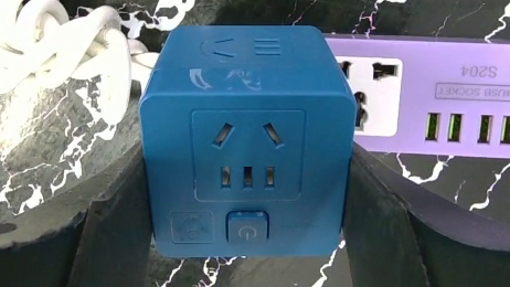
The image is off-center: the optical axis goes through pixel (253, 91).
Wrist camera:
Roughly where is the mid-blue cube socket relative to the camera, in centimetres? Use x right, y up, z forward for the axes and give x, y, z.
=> [-0.2, -1.2, 11.8]
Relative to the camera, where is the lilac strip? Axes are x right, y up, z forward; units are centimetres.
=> [7.7, -0.1, 18.0]
